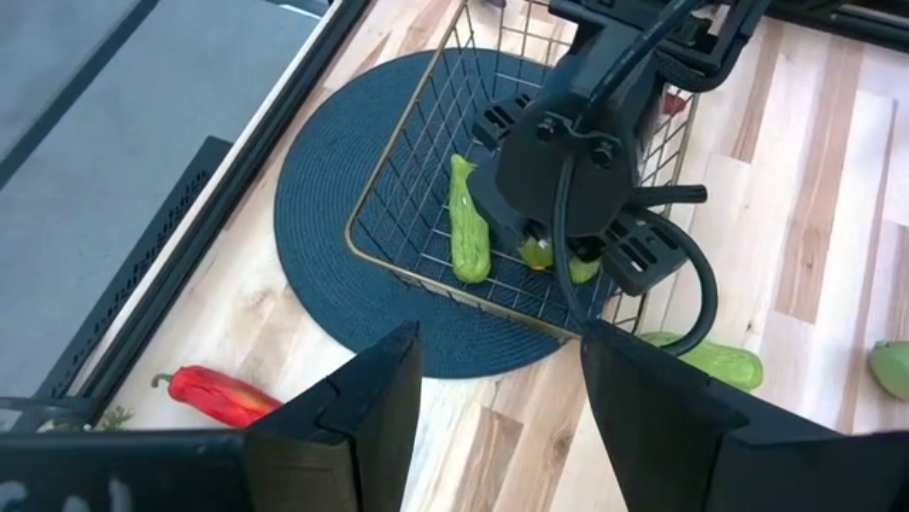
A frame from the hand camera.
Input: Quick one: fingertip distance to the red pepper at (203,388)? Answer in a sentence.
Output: Distance from the claw tips to the red pepper at (203,388) is estimated at 15 inches.
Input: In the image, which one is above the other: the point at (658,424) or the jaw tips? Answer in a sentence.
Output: The jaw tips appear above the point at (658,424) in the image.
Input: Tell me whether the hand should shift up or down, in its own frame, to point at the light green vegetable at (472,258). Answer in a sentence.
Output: For pointing at the light green vegetable at (472,258), the required vertical shift in the end effector's frame is down.
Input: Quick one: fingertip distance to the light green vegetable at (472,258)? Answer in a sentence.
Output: Distance from the claw tips to the light green vegetable at (472,258) is estimated at 12 inches.
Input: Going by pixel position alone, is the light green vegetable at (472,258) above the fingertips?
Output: Yes.
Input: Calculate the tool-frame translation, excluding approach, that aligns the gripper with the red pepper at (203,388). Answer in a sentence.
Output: Aligning the claw with the red pepper at (203,388) in the gripper's frame takes 9 inches to the left and 7 inches down.
